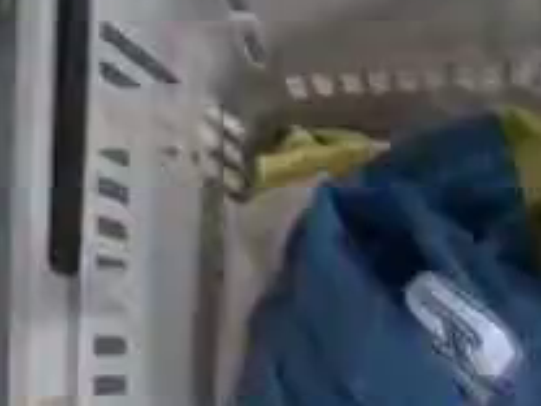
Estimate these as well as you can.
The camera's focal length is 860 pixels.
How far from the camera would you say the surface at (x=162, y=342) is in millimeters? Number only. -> 399
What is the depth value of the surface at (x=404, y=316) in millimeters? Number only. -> 367
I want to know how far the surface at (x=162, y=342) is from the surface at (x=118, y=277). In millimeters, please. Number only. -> 52
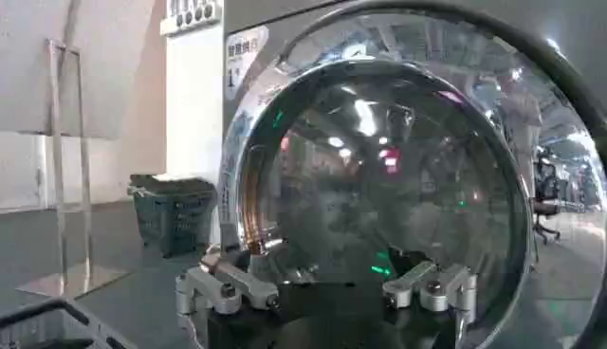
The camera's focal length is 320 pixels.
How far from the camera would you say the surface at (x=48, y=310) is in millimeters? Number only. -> 764
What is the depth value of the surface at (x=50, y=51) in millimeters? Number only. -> 1167
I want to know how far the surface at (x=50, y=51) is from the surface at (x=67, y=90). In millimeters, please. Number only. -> 146
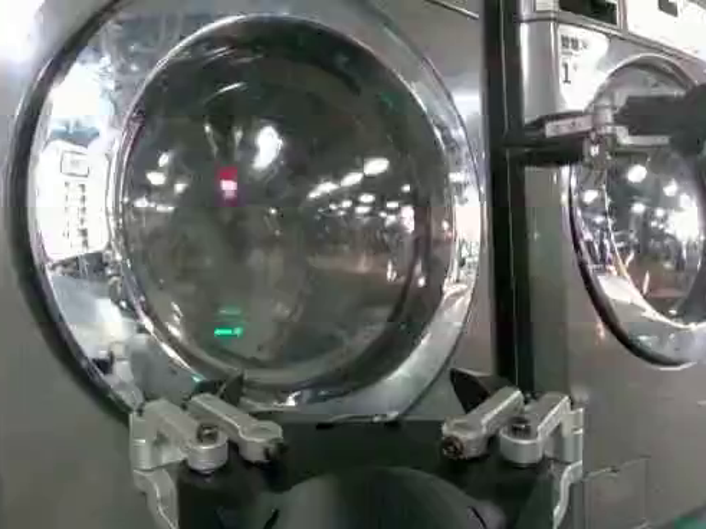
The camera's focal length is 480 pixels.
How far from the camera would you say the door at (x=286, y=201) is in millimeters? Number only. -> 577
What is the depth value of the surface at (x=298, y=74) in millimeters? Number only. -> 578
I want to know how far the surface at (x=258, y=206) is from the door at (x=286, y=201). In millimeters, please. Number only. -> 37
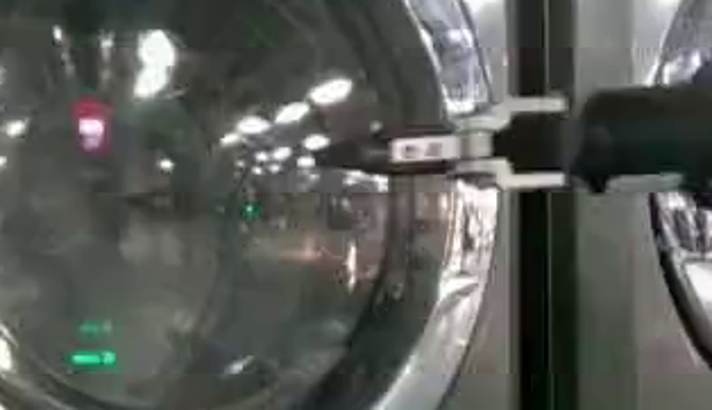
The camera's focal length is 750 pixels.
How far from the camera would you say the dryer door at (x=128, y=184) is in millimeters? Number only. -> 553
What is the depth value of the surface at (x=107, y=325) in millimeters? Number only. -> 529
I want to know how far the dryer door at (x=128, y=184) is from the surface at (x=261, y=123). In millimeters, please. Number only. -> 121
